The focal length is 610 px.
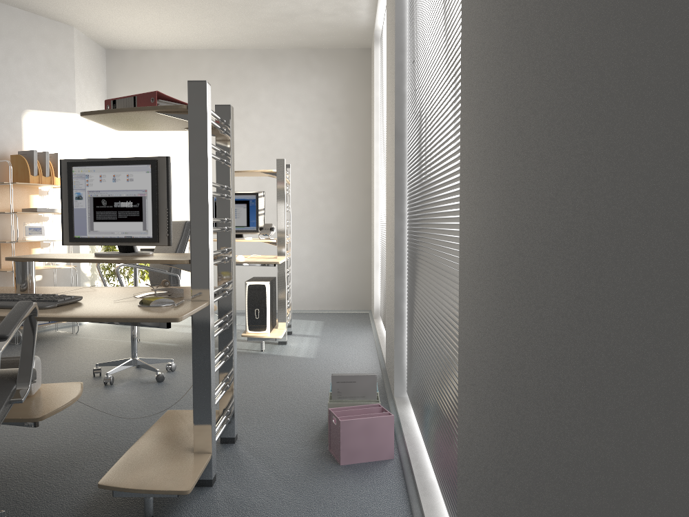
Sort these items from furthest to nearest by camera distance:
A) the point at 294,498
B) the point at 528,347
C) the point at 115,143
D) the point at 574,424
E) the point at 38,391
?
1. the point at 115,143
2. the point at 38,391
3. the point at 294,498
4. the point at 528,347
5. the point at 574,424

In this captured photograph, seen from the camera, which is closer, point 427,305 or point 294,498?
point 294,498

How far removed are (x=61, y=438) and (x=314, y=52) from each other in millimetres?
5172

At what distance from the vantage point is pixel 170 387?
3848 mm

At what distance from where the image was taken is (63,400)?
102 inches

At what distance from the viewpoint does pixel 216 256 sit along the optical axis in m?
2.80

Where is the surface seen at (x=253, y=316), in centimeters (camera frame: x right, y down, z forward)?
(-73, 47, 491)

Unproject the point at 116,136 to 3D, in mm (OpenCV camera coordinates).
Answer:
(-2592, -1392, 6945)

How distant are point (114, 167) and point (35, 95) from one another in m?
3.87

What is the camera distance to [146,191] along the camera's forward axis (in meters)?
2.56

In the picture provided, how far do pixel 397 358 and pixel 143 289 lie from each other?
4.74ft

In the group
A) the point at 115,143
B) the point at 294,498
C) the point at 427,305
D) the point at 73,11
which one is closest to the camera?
the point at 294,498

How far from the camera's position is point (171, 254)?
271 centimetres

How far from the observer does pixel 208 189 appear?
2320 mm

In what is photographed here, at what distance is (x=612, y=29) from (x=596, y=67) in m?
0.05

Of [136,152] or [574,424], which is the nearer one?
[574,424]

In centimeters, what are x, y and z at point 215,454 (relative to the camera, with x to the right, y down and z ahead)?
(-51, 78, 243)

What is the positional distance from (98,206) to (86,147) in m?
4.22

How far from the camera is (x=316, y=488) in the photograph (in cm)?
237

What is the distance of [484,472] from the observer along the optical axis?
1133mm

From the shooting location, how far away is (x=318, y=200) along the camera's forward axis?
22.9 feet

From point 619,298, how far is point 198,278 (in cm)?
195

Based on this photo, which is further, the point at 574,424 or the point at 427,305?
the point at 427,305
